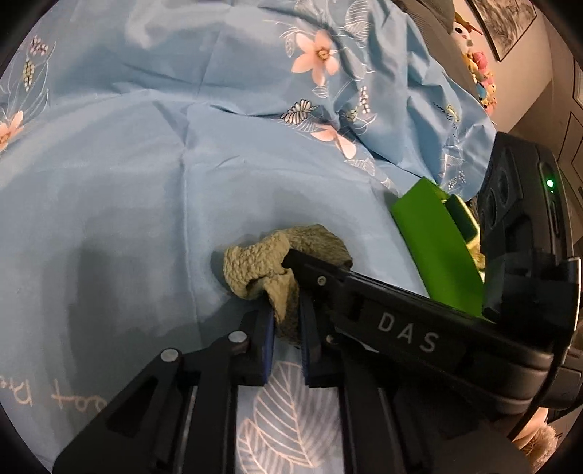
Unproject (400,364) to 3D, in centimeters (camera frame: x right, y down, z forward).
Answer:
(3.8, 4.4, 6.3)

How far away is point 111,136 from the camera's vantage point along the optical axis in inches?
5.83

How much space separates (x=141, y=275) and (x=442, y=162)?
2.320 ft

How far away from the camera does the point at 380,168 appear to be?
376 mm

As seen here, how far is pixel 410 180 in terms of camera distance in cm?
44.8

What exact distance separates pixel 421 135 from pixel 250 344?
58.2 centimetres

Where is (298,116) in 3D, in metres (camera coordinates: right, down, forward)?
(0.010, -0.189, 0.308)

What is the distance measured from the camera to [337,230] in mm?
207

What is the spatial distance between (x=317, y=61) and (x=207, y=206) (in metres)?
0.263

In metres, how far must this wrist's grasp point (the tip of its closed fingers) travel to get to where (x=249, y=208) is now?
0.081

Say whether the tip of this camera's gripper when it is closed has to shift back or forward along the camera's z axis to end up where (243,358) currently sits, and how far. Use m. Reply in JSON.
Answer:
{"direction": "back", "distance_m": 0.059}

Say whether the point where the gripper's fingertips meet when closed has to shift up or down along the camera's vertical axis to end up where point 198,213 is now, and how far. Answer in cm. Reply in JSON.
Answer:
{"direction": "up", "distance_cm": 5.3}

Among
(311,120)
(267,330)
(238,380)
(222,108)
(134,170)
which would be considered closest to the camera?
(238,380)

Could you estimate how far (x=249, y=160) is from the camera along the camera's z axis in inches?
8.21

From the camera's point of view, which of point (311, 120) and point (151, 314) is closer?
point (151, 314)

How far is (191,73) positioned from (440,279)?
0.391 meters

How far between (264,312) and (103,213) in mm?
128

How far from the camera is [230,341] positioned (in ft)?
0.249

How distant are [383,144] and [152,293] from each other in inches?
17.88

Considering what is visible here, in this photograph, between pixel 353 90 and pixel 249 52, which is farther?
pixel 353 90

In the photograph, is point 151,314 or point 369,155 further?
point 369,155

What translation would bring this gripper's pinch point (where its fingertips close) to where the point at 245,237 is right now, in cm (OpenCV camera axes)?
(-3.3, -3.6, 2.6)

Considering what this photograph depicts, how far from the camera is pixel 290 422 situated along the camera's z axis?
9.5 centimetres

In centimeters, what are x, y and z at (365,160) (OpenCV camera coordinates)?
(12.0, -12.9, 33.5)

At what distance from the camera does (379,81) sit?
290 mm

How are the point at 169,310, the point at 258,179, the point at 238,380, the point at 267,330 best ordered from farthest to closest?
the point at 258,179
the point at 169,310
the point at 267,330
the point at 238,380

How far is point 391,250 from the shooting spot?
0.235 meters
